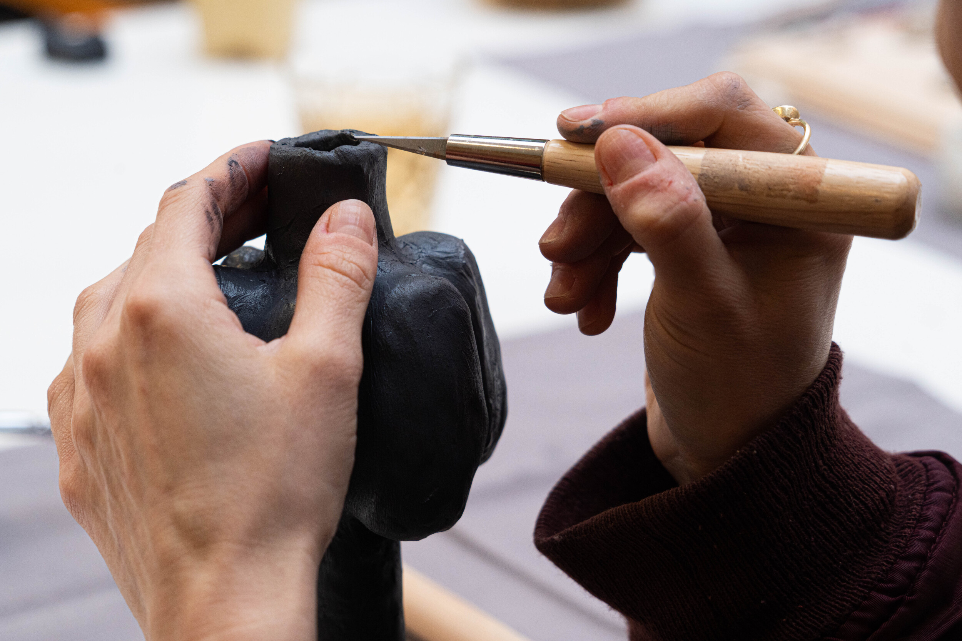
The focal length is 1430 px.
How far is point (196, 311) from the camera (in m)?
0.276
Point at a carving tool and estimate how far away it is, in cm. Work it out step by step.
Position in the image: (716, 177)
Edge pixels: (358, 139), (920, 204)
Apparent size = sqrt((920 - 358)^2 + (204 - 139)^2) = 566 px
Real size: about 11.6 cm
Distance from the camera = focal length * real size / apparent size = 1430 * 11.6 / 566 = 29.3 cm
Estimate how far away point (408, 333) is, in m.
0.307
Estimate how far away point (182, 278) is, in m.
0.281
